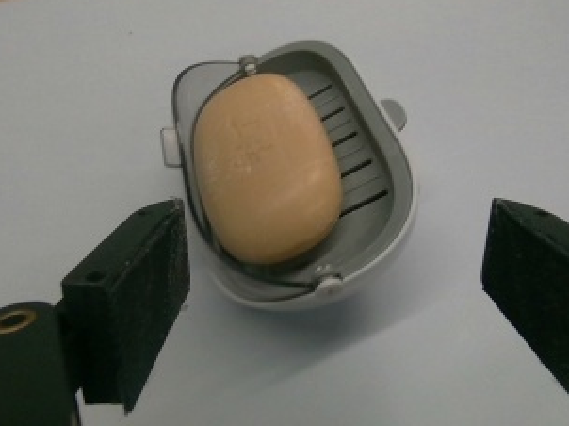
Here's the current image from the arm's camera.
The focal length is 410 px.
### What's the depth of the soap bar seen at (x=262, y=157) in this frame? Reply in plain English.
The soap bar seen at (x=262, y=157) has a depth from the camera of 6.2 inches.

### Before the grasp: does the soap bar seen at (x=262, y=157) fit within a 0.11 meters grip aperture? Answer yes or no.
Yes.

